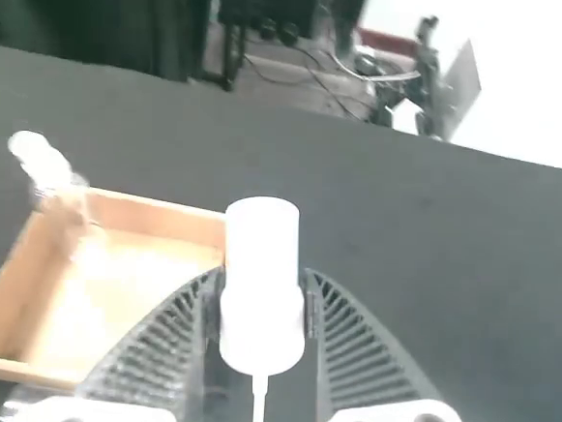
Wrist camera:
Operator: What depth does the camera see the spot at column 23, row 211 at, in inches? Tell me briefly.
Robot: 15.9 inches from the camera.
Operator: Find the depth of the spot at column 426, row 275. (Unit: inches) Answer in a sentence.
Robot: Its depth is about 16.4 inches.
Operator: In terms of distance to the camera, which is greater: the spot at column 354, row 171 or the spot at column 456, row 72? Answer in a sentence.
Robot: It would be the spot at column 456, row 72.
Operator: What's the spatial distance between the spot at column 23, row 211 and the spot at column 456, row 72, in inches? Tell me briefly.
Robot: Looks like 40.9 inches.
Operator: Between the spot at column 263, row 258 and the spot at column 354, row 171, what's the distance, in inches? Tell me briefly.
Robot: Best guess: 14.6 inches.
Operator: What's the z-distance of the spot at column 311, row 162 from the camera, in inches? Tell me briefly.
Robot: Somewhere near 18.7 inches.
